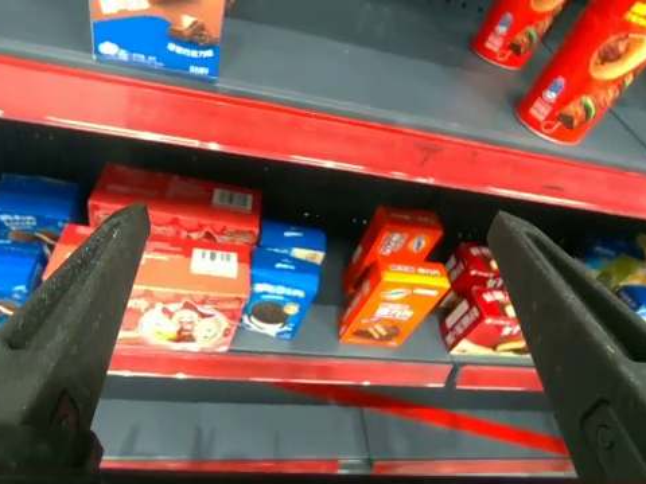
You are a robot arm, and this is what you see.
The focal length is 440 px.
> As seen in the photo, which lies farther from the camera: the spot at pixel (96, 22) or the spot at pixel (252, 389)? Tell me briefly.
That's the spot at pixel (252, 389).
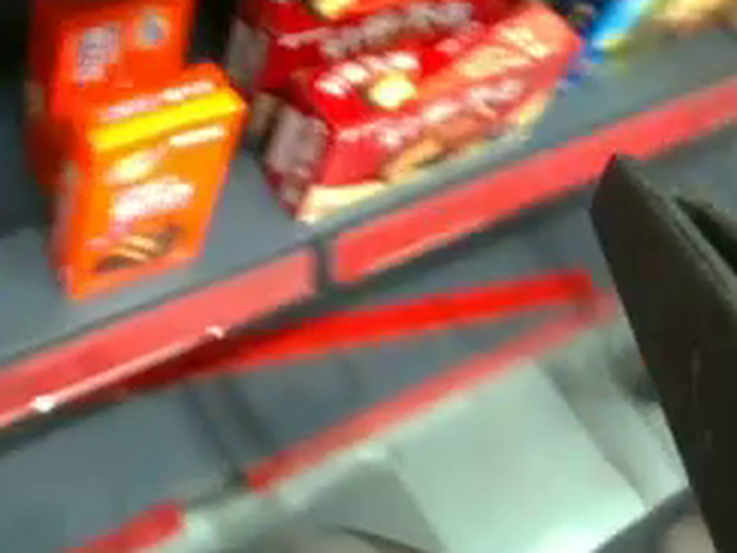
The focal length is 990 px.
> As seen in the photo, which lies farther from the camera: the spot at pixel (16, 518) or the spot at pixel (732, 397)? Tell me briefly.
That's the spot at pixel (16, 518).
